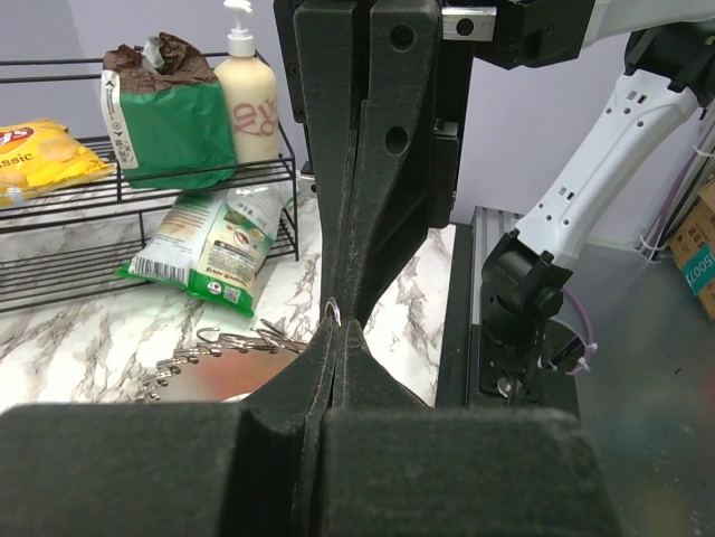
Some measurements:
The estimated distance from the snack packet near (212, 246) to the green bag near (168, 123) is 151 mm.
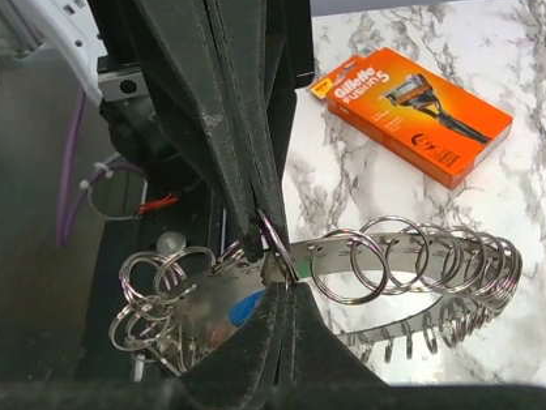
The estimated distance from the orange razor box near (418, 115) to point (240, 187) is 441 mm.
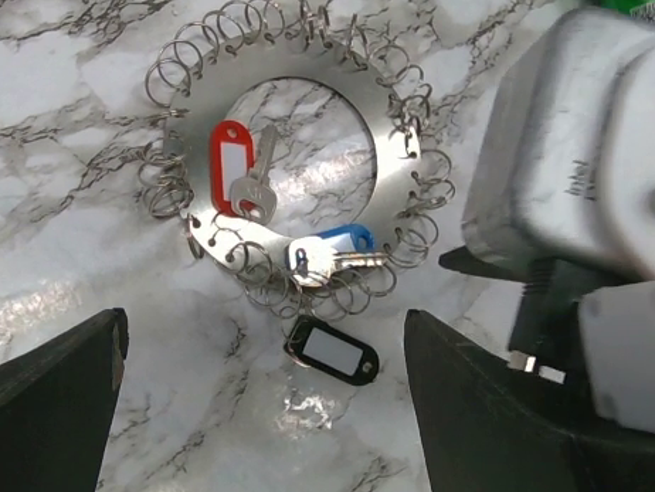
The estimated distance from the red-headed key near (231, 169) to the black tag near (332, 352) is 104 mm.
